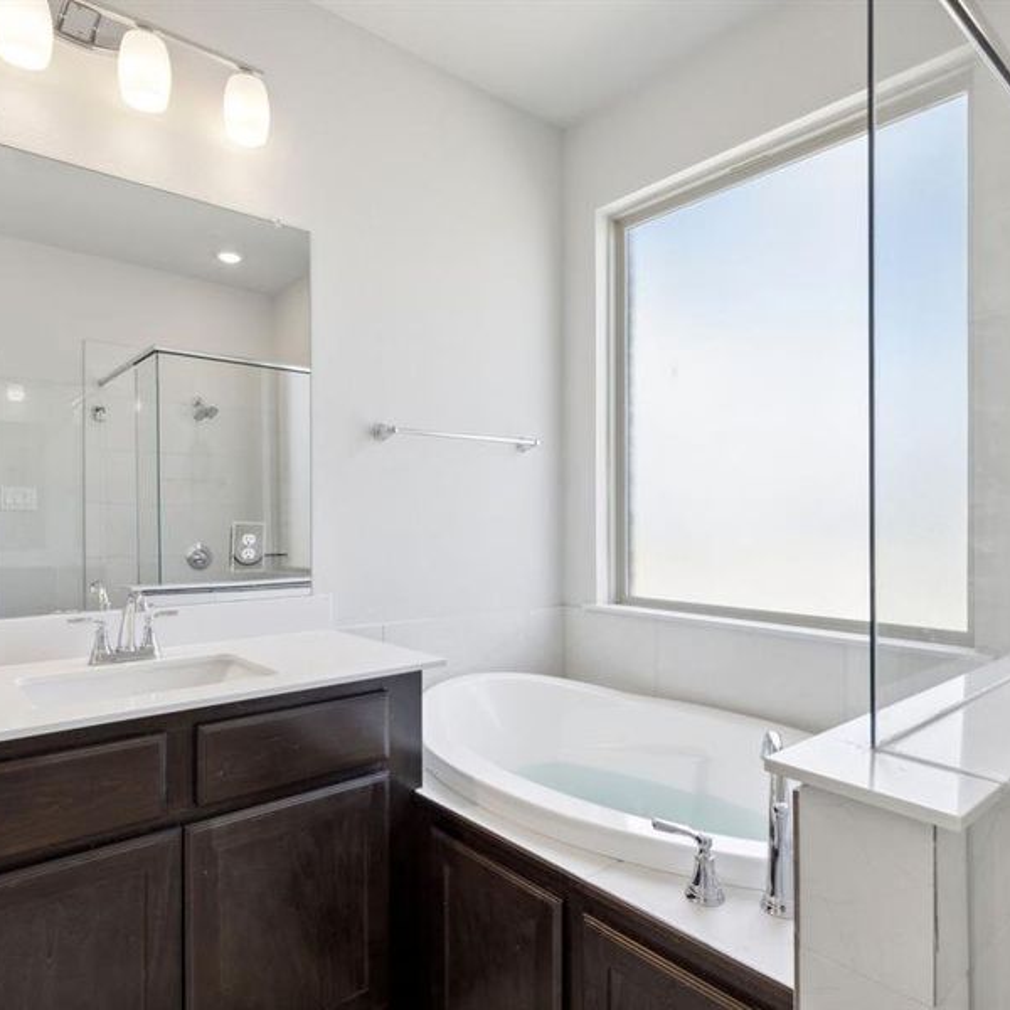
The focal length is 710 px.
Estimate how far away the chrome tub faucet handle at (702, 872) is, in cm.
123.3
